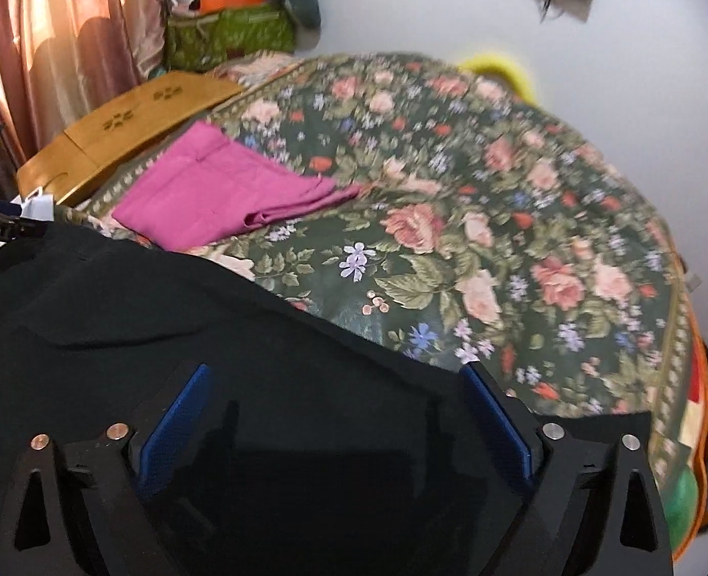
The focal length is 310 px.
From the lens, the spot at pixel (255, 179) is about 33.8cm away.
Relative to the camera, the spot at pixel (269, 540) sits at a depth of 9.6cm.
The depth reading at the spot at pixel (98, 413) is 10.7cm.
